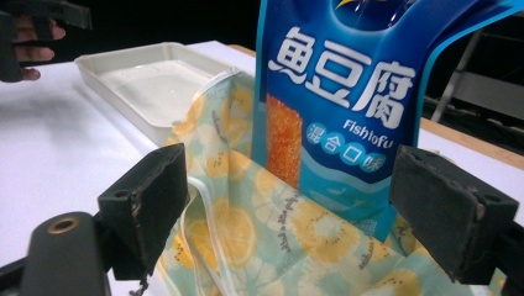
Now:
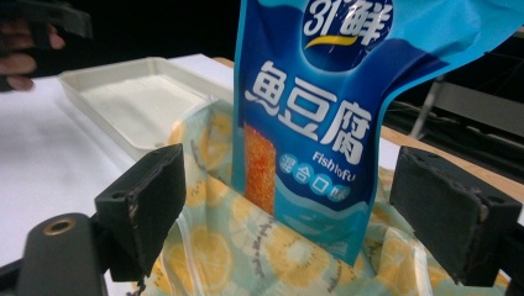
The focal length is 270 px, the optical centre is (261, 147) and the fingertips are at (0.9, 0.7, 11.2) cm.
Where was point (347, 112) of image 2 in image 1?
[384, 73]
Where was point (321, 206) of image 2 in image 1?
[353, 178]
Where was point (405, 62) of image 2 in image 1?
[458, 8]
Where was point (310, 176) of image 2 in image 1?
[341, 146]
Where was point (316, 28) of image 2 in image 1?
out of view
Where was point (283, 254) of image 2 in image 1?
[311, 229]
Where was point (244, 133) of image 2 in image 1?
[266, 107]
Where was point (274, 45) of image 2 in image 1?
[302, 8]
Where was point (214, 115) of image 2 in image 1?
[235, 87]
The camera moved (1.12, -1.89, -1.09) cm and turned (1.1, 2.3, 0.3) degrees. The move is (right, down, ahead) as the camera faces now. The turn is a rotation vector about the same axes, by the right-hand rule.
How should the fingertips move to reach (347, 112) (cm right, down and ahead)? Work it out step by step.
Same point in image 1: (384, 73)
Lens distortion: small
Without the rotation = (384, 73) rotated by (-1.1, -2.3, -0.3) degrees = (370, 79)
Parallax in y = 79 − 112 = -33 px
Pixels from centre = 79 − 147 = -68 px
Depth = (focal length × move down − pixels from centre × move ahead) / parallax = (270 × (-1.89) − (-68) × (-1.09)) / (-33) = (-510.3 − 74.12) / (-33) = -584.42 / (-33) = 17.7 cm
Right of the camera = (x − centre x) × depth / focal length = (347 − 261) × 17.7 / 270 = 5.6 cm
Down from the camera = (y − centre y) × depth / focal length = (112 − 147) × 17.7 / 270 = -2.3 cm
From the fingertips = (right, down, depth) − fingertips = (5.6, -2.3, 17.7) − (0.9, 0.7, 11.2) = (4.7, -3.0, 6.5) cm
Between the fingers? no
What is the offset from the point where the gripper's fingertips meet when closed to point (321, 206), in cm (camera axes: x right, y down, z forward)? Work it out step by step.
Same point in image 1: (353, 178)
Lens distortion: small
Without the rotation = (353, 178) rotated by (-1.1, -2.3, -0.3) degrees = (341, 182)
Parallax in y = 182 − 206 = -24 px
Pixels from centre = 182 − 147 = 35 px
Depth = (focal length × move down − pixels from centre × move ahead) / parallax = (270 × (-1.89) − 35 × (-1.09)) / (-24) = (-510.3 − (-38.15)) / (-24) = -472.15 / (-24) = 19.7 cm
Right of the camera = (x − centre x) × depth / focal length = (321 − 261) × 19.7 / 270 = 4.4 cm
Down from the camera = (y − centre y) × depth / focal length = (206 − 147) × 19.7 / 270 = 4.3 cm
From the fingertips = (right, down, depth) − fingertips = (4.4, 4.3, 19.7) − (0.9, 0.7, 11.2) = (3.5, 3.6, 8.5) cm
Between the fingers? no
